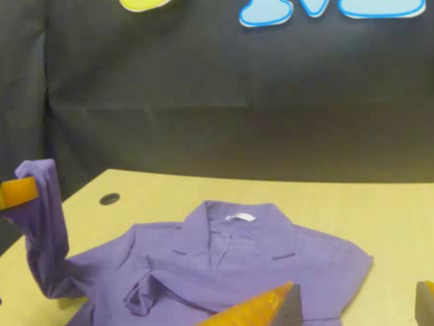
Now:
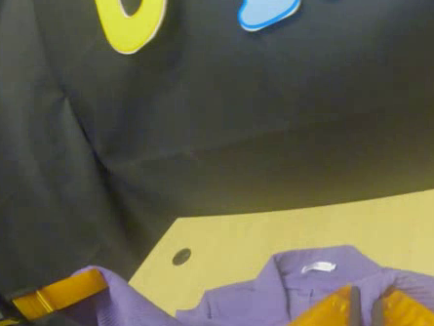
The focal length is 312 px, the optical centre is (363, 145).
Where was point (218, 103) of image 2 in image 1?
[192, 75]
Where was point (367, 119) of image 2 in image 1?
[305, 114]
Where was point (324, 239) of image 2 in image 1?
[248, 199]
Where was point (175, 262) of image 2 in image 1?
[102, 202]
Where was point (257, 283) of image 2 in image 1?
[185, 223]
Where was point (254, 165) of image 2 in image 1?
[200, 134]
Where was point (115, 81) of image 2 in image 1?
[104, 31]
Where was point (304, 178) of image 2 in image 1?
[238, 153]
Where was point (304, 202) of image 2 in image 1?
[230, 175]
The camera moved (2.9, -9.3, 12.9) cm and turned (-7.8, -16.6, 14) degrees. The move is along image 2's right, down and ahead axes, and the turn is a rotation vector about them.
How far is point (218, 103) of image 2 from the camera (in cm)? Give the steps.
Same point in image 1: (192, 75)
Lens distortion: too large to triangulate
Depth ~ 49.7 cm
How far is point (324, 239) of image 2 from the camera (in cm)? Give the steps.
Same point in image 1: (248, 199)
Lens distortion: too large to triangulate
Depth ~ 46.9 cm
